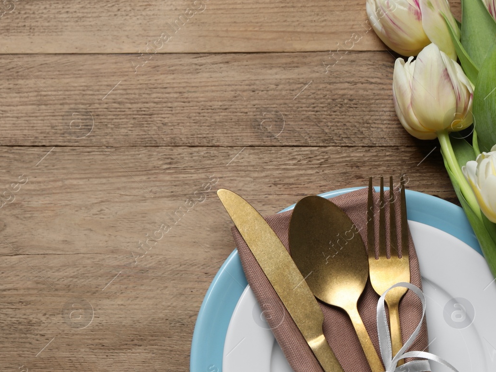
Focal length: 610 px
**What does the spoon bowl at (329, 251) measure across? Use mm.**
about 40 mm

**How long is the fork tine at (404, 221), measured along its longest visible side? Use mm.**
about 47 mm

**Could you tell me whether the white tulip at (432, 94) would fit into a gap 30 mm wide?**
nope

**What width must the gripper clear to close on the fork tine at (404, 221)? Use mm.**
about 3 mm

**Find the depth of the spoon bowl at (329, 251). Use mm.**
about 350 mm

